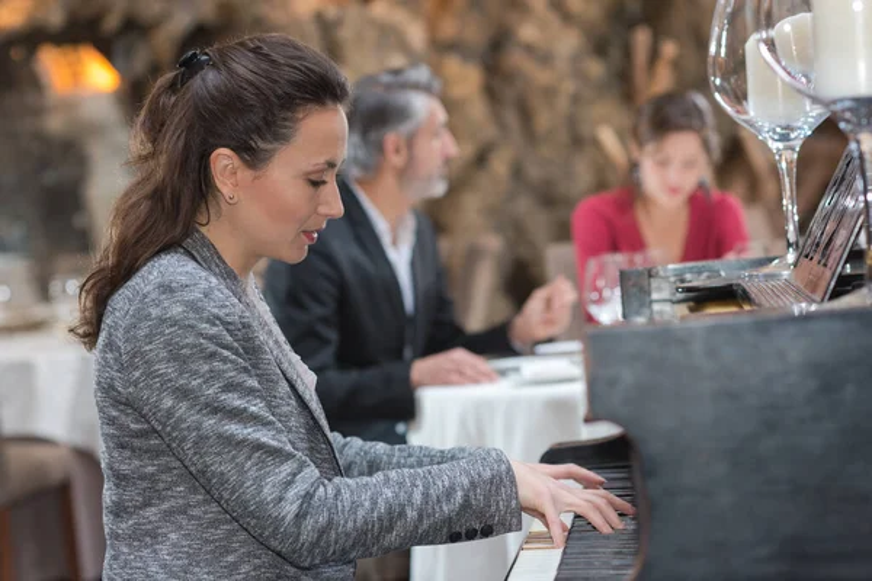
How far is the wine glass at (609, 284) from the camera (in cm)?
437.8
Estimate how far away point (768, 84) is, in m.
3.492
